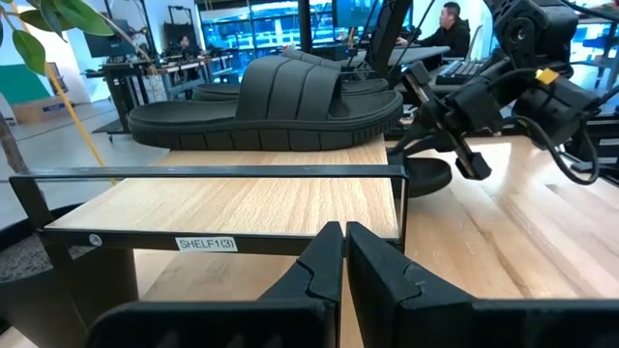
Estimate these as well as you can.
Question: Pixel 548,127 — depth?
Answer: Approximately 37.7cm.

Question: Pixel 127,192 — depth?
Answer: Approximately 20.2cm.

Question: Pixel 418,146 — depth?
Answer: Approximately 43.3cm.

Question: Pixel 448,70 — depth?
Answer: Approximately 102.6cm.

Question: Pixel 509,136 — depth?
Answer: Approximately 70.8cm.

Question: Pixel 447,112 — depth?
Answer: Approximately 41.3cm.

